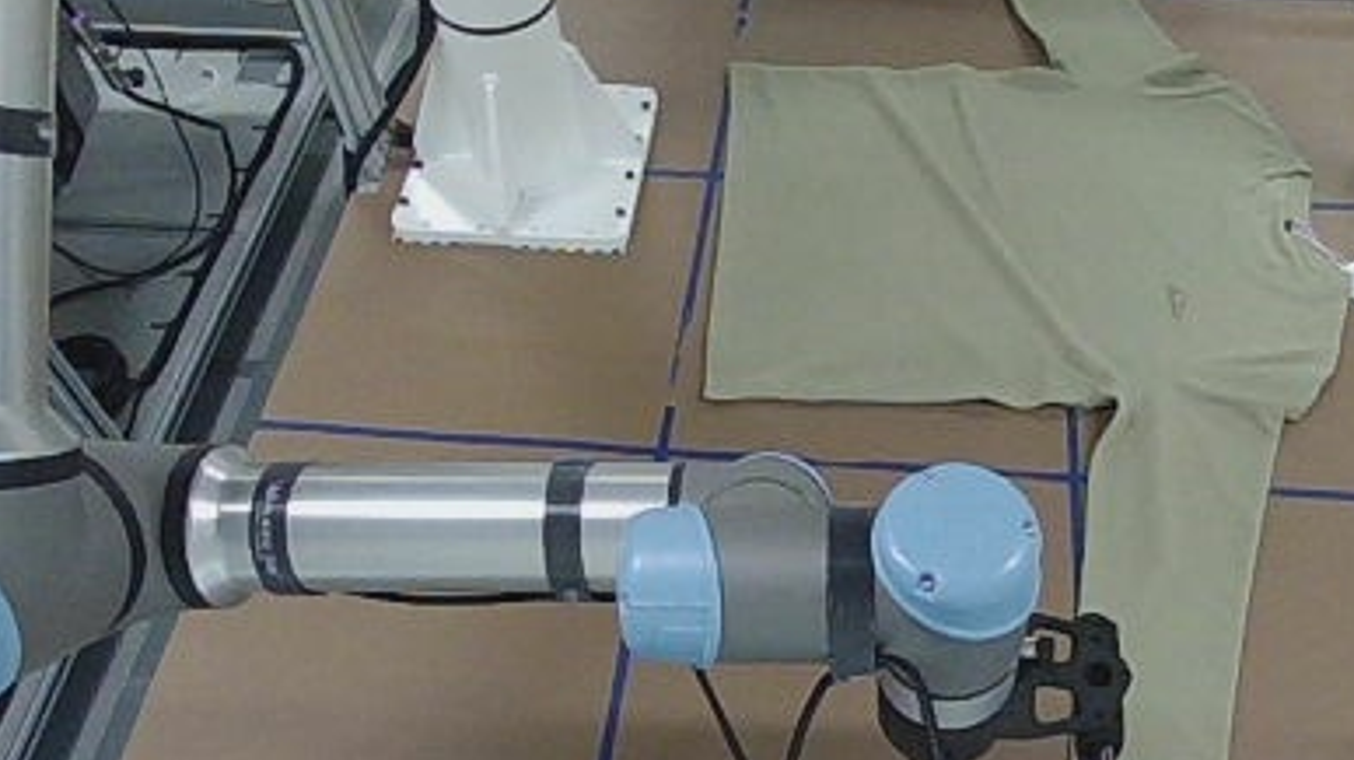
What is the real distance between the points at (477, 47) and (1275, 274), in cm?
86.0
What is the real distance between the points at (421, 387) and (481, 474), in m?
0.62
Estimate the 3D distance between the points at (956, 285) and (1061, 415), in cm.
19.5
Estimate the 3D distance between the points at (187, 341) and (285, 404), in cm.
119.6
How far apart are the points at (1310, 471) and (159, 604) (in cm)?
98.8
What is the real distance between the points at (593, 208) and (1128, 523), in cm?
67.6
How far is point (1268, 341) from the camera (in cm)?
132.6
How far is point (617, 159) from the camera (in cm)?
146.3
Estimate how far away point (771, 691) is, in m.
1.10
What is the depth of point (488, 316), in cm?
135.3
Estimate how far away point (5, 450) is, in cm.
58.5
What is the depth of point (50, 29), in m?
0.58
